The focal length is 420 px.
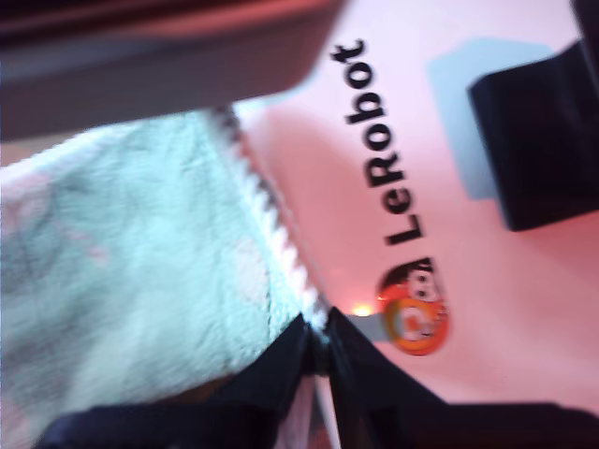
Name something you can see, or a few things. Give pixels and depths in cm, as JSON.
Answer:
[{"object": "pink mat", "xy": [487, 310], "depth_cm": 22.0}]

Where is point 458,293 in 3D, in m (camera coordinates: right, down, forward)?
(0.079, 0.033, 0.220)

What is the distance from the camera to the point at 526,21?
9.01 inches

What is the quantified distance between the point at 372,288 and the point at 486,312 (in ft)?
0.197

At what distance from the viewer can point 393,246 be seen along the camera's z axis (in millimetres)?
220

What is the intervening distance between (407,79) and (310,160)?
6.7 centimetres

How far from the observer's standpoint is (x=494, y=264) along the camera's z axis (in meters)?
0.222

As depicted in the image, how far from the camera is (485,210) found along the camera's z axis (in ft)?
0.732

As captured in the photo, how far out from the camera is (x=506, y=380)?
220 mm

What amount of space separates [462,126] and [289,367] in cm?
17.8

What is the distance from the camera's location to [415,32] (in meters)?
0.226

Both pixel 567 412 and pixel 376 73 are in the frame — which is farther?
pixel 376 73

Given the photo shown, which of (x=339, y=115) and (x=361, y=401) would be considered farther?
(x=339, y=115)

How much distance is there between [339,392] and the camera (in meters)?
0.106

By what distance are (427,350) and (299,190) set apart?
10.6cm

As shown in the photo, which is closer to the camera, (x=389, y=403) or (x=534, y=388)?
(x=389, y=403)

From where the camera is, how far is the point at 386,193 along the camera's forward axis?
0.221 m

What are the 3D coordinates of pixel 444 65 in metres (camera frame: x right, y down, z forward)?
(0.073, -0.087, 0.226)
